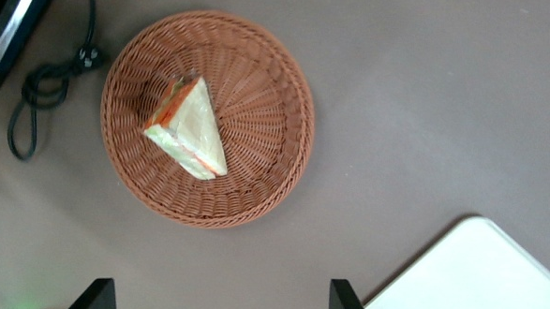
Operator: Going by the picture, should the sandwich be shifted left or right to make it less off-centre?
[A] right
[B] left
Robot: [A] right
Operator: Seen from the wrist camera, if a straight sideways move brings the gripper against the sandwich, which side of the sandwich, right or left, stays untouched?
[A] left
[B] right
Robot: [A] left
